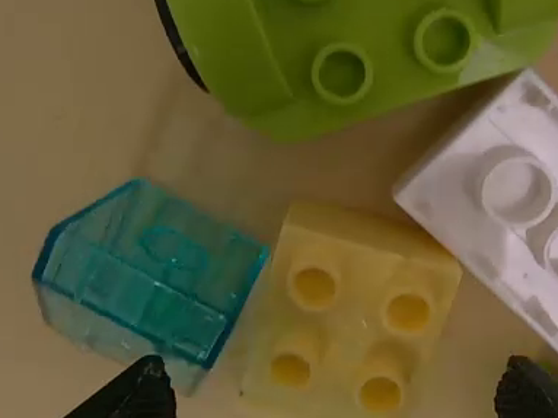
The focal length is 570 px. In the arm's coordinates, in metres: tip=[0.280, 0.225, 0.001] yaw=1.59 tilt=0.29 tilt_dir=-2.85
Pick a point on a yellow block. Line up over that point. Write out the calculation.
Yellow block: pixel (341, 325)
Spot straight below the gripper: (336, 361)
Gap right in the picture ≈ 0.000 m
Gap up in the picture ≈ 0.007 m
Picture right, in the arm's axes = (cos(yaw), sin(yaw)) = (cos(1.59), sin(1.59)) = (-0.019, 1.000)
Picture up, in the arm's axes = (-sin(yaw), cos(yaw)) = (-1.000, -0.019)
Move = gap right × picture right + gap up × picture up = 0.000 × (-0.019, 1.000) + 0.007 × (-1.000, -0.019) = (-0.007, 0.000) m
New position = tip + move = (0.280, 0.225) + (-0.007, 0.000) = (0.273, 0.225) m
Length of the move = √((-0.007)² + 0.000²) = 0.007 m
Lined up to begin with (within 0.02 m)? 0.007 < 0.02, so yes
